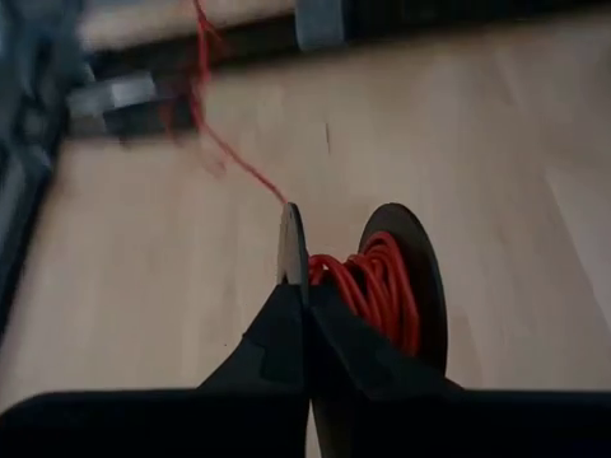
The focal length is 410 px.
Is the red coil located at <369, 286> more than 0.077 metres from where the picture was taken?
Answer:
yes
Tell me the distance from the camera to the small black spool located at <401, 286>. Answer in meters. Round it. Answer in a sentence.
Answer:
The scene depth at the small black spool located at <401, 286> is 0.12 metres.
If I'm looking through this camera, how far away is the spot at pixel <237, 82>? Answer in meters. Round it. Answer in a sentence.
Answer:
The distance between the lens and the spot at pixel <237, 82> is 0.46 metres.
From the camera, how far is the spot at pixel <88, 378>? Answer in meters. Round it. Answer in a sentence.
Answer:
The spot at pixel <88, 378> sits 0.32 metres from the camera.
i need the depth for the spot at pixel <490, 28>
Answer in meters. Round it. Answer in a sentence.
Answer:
The z-distance from the camera to the spot at pixel <490, 28> is 0.45 metres.
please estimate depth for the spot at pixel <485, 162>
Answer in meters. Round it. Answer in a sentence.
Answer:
The spot at pixel <485, 162> is at a depth of 0.37 metres.
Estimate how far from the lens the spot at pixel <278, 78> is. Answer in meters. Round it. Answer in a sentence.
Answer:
The camera sees the spot at pixel <278, 78> at a depth of 0.46 metres.
